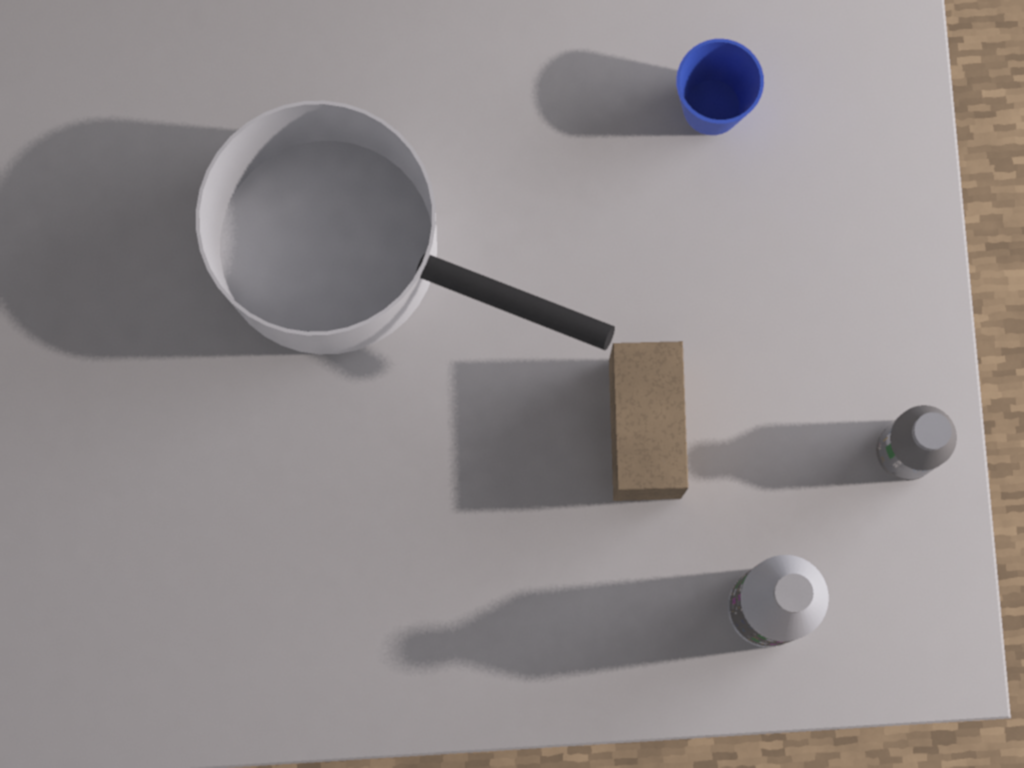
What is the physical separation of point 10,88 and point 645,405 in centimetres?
63.9

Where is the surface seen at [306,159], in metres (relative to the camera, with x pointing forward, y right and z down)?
(2.087, -0.182, -0.198)

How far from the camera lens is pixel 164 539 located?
204.1cm

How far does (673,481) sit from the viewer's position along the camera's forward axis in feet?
6.413

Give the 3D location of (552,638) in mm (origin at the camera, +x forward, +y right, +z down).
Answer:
(2027, 35, 218)

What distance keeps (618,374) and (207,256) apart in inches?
14.07

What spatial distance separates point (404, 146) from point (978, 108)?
119.8 centimetres

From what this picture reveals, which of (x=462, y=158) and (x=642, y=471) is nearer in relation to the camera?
(x=642, y=471)

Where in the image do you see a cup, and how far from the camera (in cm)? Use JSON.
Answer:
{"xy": [718, 85], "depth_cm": 209.6}

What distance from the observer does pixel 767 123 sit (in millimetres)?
2094

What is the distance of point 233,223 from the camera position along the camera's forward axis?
6.819 feet

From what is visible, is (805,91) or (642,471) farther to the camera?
(805,91)

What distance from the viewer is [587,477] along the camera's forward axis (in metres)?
2.048

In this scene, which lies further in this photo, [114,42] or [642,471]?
[114,42]

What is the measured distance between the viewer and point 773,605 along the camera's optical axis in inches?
73.13

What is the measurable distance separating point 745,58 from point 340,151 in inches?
14.35

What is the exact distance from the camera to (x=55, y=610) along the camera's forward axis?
203.2 centimetres

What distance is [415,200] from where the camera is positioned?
208.1cm
